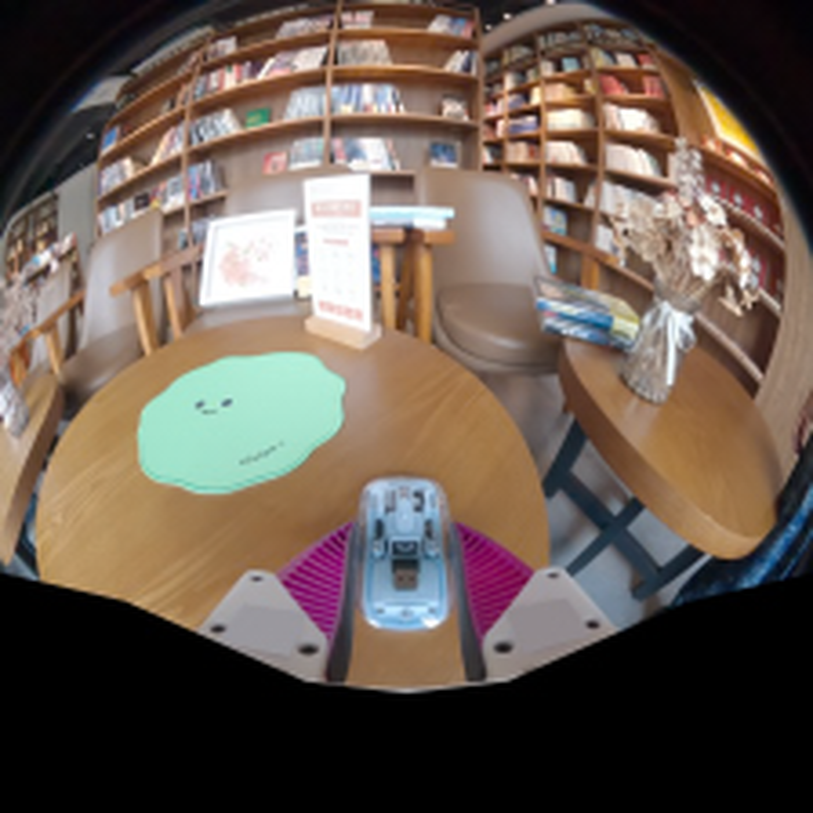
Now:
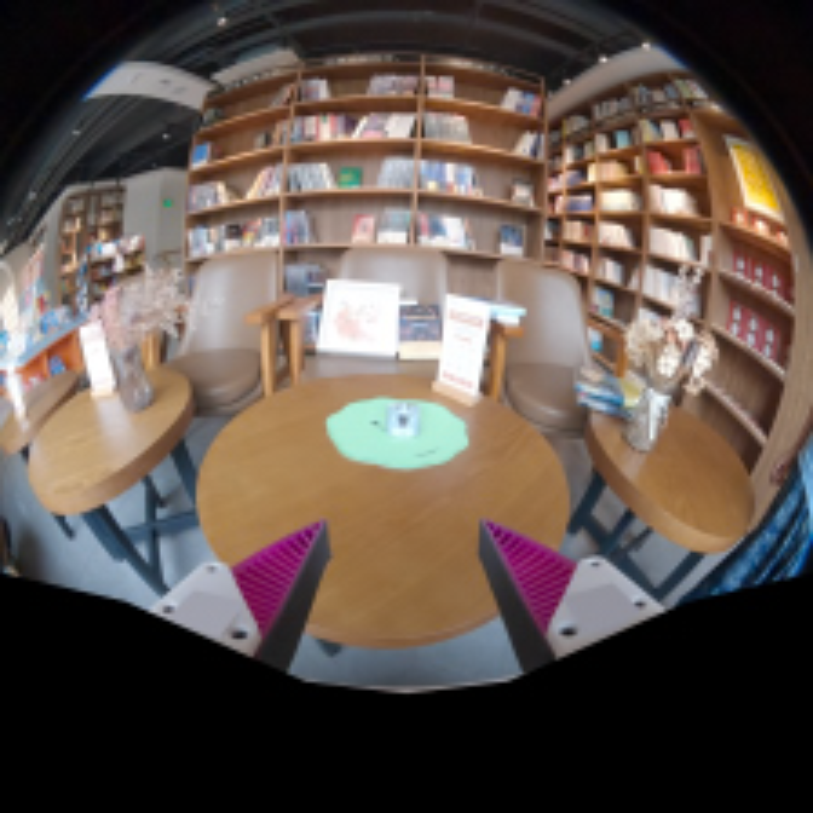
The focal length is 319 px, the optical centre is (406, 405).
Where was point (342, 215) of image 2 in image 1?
[252, 158]
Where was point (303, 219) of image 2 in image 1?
[207, 170]
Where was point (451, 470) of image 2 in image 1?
[301, 488]
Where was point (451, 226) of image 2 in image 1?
[371, 148]
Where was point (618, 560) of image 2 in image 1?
[609, 528]
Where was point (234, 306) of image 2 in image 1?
[122, 279]
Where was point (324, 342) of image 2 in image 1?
[209, 295]
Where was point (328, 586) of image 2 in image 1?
out of view
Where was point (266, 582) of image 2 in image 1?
on the gripper
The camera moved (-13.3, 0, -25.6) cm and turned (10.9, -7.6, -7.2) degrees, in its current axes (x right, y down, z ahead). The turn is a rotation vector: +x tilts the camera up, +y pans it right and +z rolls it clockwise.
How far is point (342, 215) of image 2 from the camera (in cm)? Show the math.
Same point in image 1: (252, 158)
Lens distortion: too large to triangulate
Estimated depth ~ 201.0 cm
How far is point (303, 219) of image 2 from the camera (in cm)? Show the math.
Same point in image 1: (207, 170)
Lens distortion: too large to triangulate
Estimated depth ~ 180.5 cm
